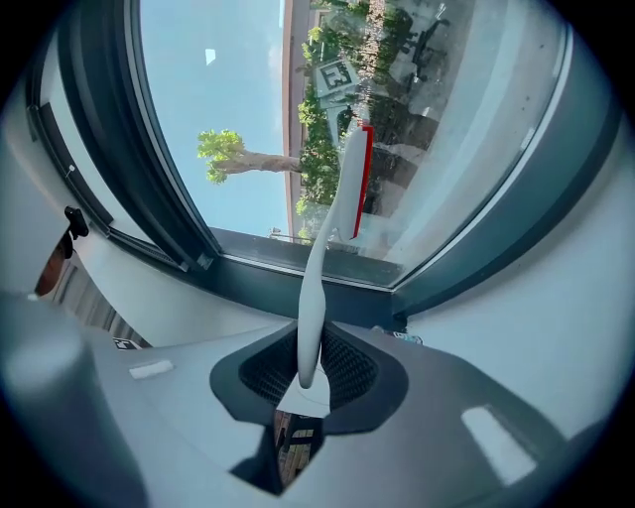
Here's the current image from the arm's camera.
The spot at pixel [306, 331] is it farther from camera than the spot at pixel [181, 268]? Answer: nope
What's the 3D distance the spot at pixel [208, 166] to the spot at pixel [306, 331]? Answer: approximately 32.1 centimeters
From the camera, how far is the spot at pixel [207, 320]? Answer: approximately 38.1 centimeters
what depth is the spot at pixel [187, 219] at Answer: approximately 30.8 centimeters
